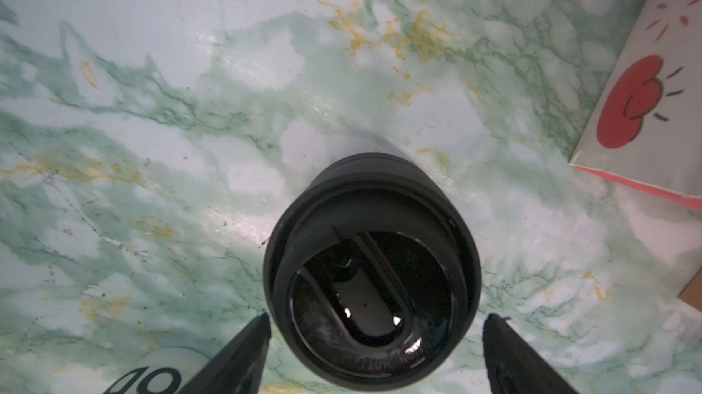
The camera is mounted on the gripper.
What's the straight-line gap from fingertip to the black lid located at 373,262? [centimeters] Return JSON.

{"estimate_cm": 2.6}

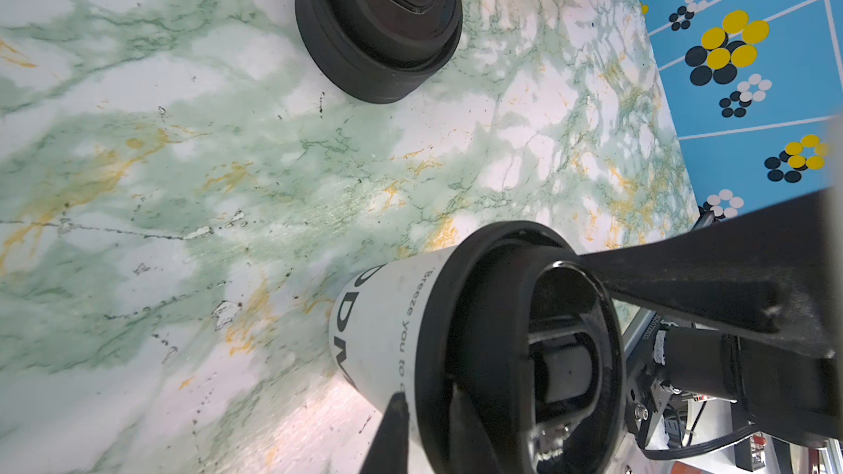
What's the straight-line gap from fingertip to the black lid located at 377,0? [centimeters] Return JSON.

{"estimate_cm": 16.7}

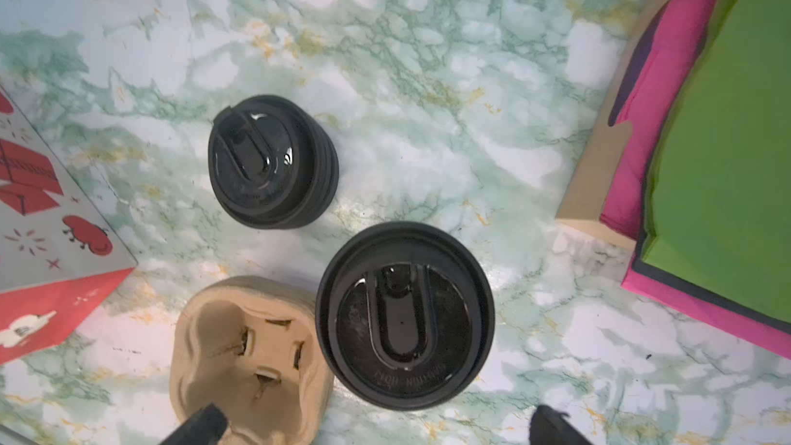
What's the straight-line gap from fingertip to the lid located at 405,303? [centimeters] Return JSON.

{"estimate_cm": 5.8}

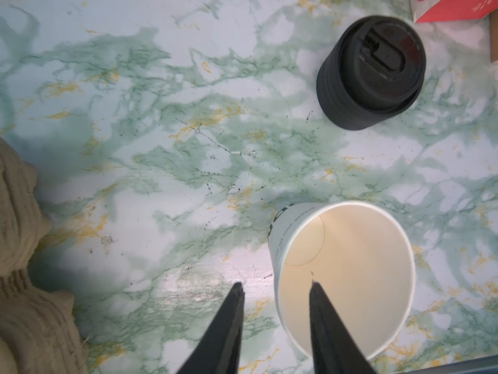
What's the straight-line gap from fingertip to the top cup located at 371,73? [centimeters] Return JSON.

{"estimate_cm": 18.3}

